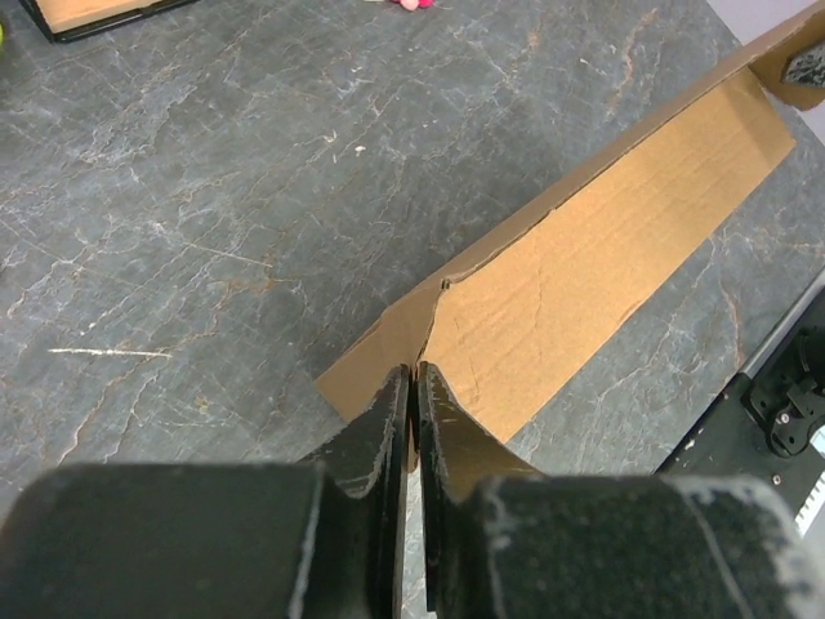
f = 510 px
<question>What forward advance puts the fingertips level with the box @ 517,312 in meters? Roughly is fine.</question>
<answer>Approx. 0.04 m.</answer>
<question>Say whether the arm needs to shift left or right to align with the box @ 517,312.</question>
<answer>Right.</answer>
